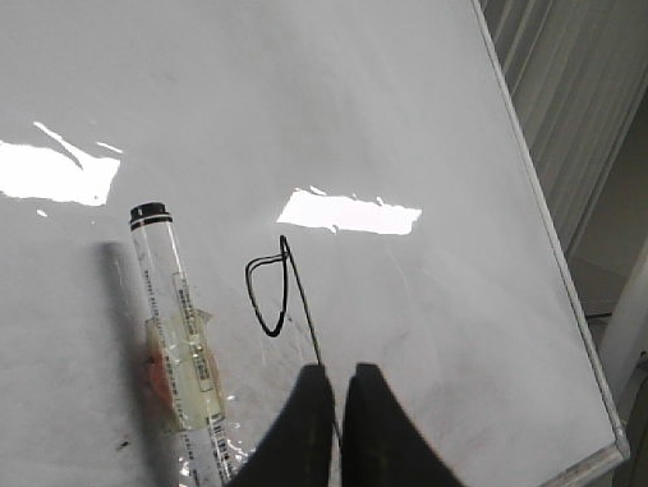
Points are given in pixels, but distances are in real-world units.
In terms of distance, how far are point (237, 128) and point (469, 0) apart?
1.749ft

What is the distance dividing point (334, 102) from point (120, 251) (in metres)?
0.216

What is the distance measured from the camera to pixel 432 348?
41.7 cm

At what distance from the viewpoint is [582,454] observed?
554 millimetres

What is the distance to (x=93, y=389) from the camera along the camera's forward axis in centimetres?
22.7

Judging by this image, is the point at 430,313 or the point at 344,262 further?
the point at 430,313

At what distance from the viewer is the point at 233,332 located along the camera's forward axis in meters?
0.285

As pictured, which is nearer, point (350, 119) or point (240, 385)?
point (240, 385)

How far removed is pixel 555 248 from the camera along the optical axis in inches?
27.37

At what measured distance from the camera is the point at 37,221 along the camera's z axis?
0.760ft

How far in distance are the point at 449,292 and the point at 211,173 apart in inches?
8.87

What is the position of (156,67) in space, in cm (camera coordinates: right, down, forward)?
(-8.0, -8.4, 30.3)

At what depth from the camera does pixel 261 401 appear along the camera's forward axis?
28.5 cm

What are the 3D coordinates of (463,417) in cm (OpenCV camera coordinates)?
(9.2, 11.5, 41.7)

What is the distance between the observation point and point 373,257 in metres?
0.399

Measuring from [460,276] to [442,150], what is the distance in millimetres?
120

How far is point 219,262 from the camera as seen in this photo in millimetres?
293

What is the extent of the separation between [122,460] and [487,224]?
16.23 inches

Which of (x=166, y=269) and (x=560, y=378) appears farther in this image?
(x=560, y=378)

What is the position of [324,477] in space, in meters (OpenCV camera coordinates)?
(0.000, 0.029, 0.079)

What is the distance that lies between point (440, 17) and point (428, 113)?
6.48 inches

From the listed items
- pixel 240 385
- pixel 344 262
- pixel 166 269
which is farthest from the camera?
pixel 344 262

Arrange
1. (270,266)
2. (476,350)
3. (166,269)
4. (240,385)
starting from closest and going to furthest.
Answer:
(166,269) → (240,385) → (270,266) → (476,350)
